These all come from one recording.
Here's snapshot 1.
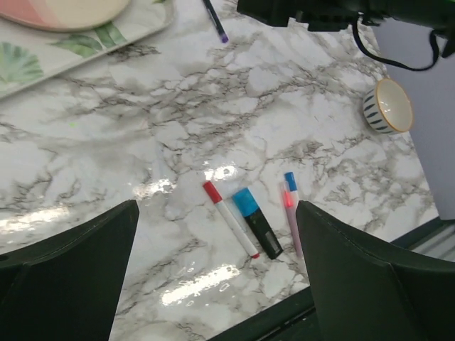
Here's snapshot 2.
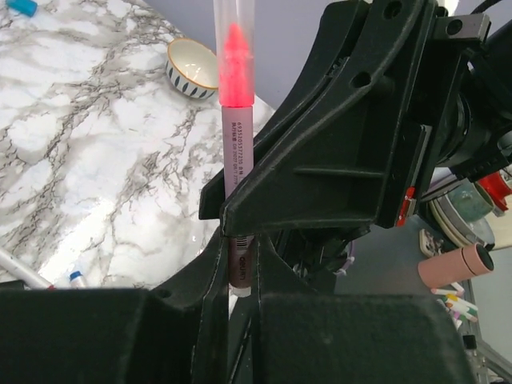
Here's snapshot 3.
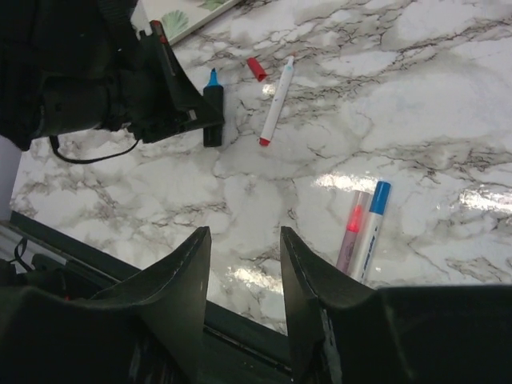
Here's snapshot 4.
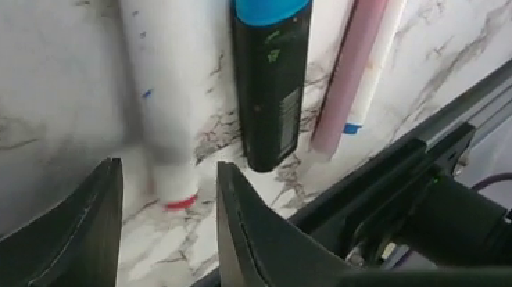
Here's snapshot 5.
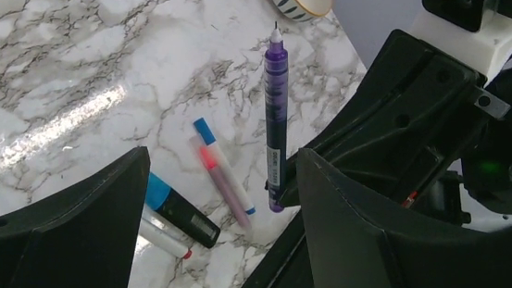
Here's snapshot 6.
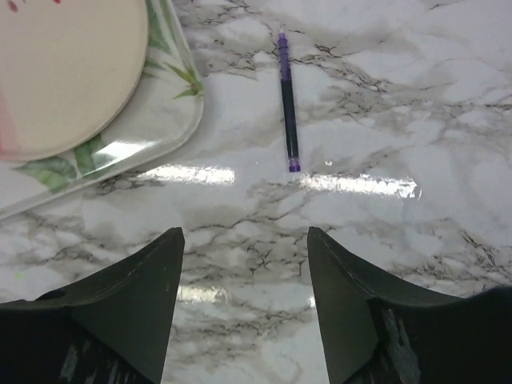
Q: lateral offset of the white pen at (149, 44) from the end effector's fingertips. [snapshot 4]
5 mm to the left
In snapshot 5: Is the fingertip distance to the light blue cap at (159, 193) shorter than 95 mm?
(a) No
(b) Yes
(a)
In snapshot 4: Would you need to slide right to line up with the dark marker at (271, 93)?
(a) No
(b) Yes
(b)
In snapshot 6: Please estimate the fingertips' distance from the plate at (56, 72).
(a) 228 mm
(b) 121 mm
(a)
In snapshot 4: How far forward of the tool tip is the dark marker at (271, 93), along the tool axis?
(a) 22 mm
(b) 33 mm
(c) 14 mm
(b)
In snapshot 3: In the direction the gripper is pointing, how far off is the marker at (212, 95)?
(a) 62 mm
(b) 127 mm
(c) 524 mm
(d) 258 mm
(d)
